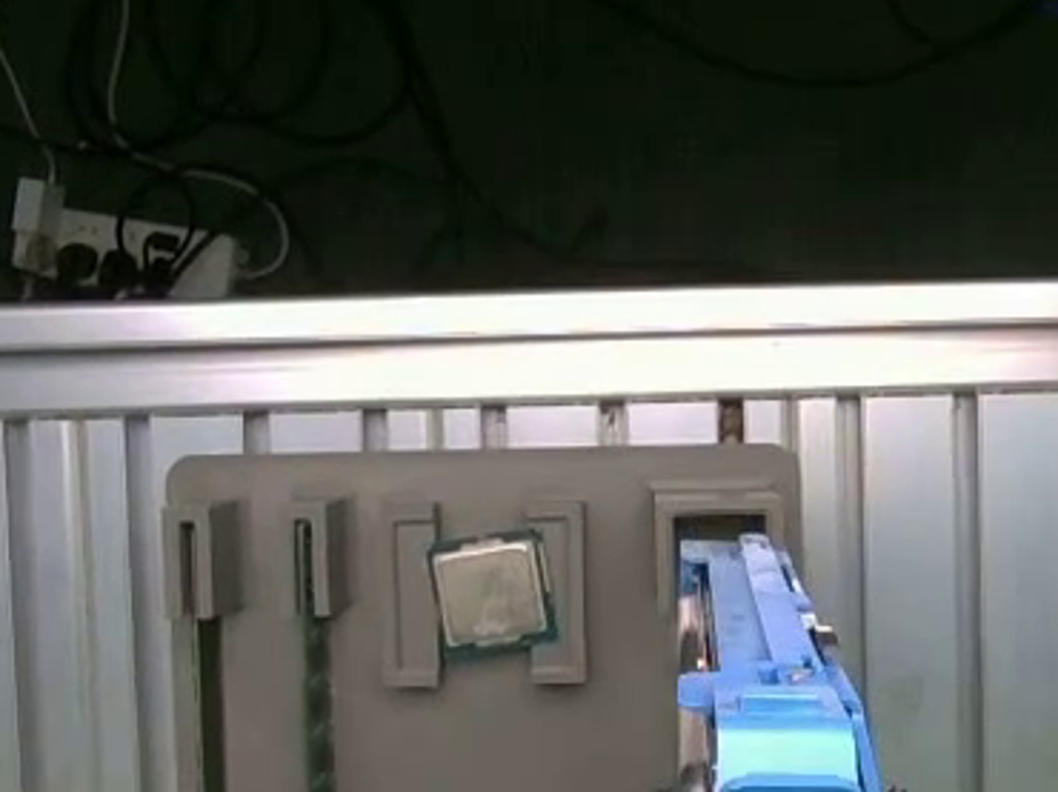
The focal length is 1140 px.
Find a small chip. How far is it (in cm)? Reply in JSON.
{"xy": [493, 601], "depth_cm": 36.0}
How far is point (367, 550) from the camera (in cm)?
36.5
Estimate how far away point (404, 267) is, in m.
1.20
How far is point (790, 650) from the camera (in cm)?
17.0
